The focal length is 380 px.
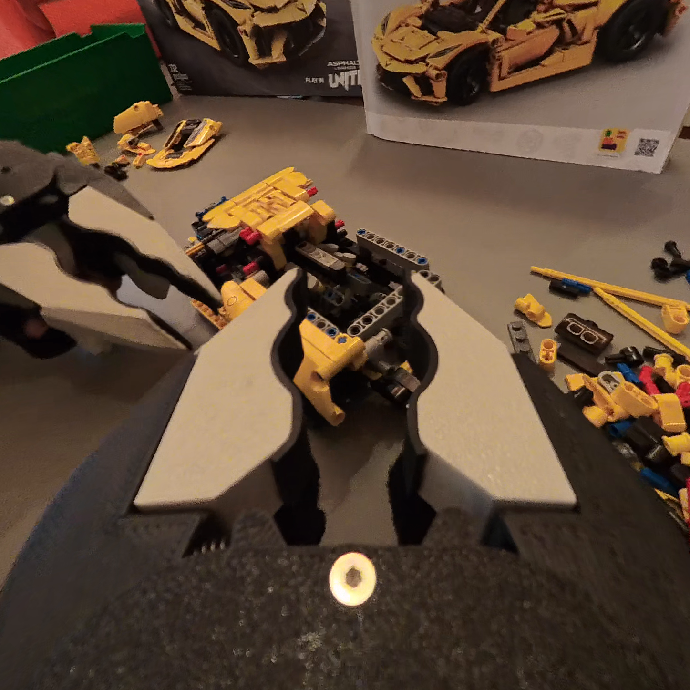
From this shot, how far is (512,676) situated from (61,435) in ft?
0.905

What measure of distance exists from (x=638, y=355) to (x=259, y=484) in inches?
7.62

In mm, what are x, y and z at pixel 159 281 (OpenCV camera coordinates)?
(-112, -39, 235)

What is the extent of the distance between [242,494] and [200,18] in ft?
2.169

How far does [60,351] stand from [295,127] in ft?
1.208

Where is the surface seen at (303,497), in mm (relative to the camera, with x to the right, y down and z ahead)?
(-19, 70, 186)

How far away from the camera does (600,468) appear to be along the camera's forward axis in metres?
0.068

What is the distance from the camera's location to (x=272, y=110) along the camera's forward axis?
50.2 centimetres

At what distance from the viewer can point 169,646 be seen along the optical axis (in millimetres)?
48

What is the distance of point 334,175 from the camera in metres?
0.364

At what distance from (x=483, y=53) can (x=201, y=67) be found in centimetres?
47.0

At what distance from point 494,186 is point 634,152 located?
3.91 inches

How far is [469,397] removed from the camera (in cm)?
8.2

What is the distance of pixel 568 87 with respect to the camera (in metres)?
0.263

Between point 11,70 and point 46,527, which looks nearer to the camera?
point 46,527

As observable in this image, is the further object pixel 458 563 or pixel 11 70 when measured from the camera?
pixel 11 70

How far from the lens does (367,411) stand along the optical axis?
0.206 m

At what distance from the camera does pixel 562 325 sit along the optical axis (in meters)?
0.202

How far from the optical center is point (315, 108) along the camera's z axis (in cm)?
47.4

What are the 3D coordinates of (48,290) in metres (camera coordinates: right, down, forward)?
(-0.138, -0.027, 0.184)
